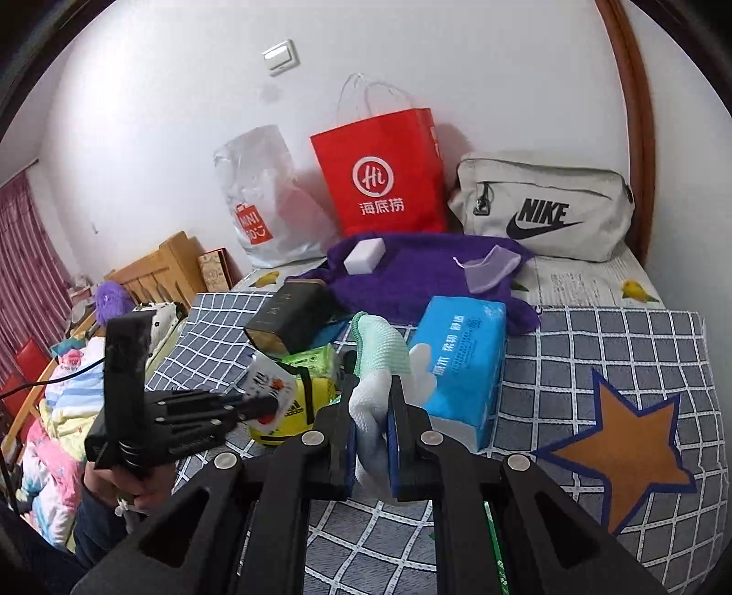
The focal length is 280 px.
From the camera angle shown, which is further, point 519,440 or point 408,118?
point 408,118

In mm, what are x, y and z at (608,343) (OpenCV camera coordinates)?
(281, 39, 247)

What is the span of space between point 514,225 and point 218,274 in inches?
38.35

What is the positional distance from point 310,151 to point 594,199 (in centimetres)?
64.3

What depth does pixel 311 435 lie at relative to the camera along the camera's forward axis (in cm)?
7.6

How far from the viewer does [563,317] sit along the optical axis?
0.973 ft

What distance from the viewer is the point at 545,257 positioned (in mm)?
427

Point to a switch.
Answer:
(280, 57)

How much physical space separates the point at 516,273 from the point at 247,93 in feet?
2.61

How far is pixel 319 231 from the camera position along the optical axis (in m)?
0.61

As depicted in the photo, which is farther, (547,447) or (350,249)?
(350,249)

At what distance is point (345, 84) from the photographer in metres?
0.49

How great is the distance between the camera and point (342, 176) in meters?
0.53

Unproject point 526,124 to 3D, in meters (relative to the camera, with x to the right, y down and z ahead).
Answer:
(0.328, -0.397, 0.433)

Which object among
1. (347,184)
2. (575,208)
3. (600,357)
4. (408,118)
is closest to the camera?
(600,357)

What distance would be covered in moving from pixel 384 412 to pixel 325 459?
30 mm

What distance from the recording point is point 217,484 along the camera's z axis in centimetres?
5.1

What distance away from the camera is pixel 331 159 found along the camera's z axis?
513mm
